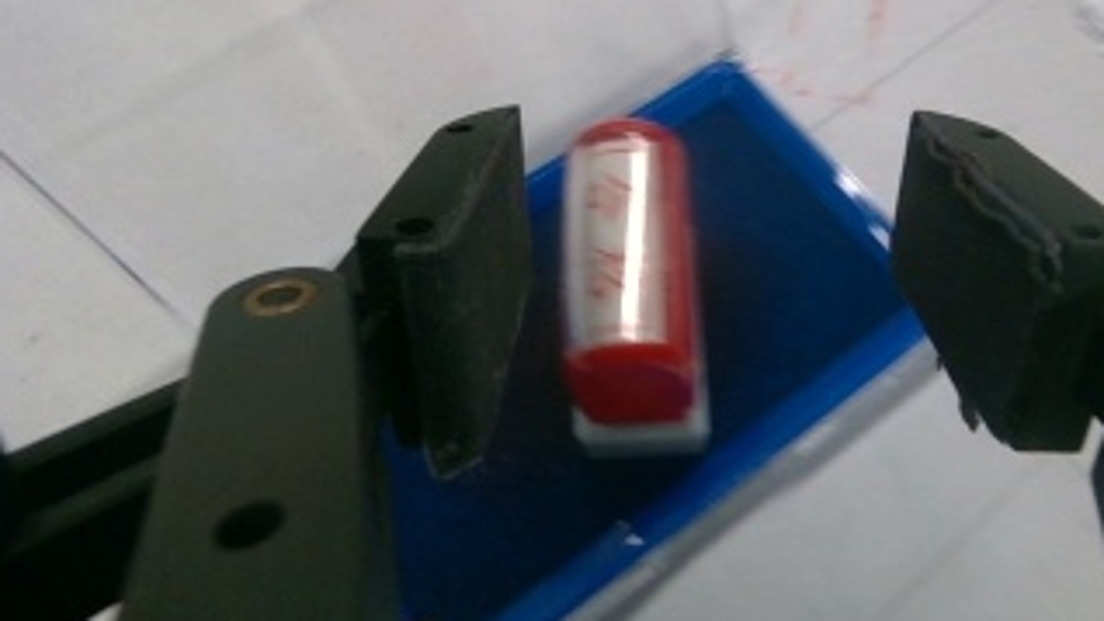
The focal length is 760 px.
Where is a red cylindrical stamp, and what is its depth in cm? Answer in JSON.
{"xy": [633, 369], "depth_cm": 12.6}
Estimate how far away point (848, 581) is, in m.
0.15
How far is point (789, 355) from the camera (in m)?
0.16
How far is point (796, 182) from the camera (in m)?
0.17
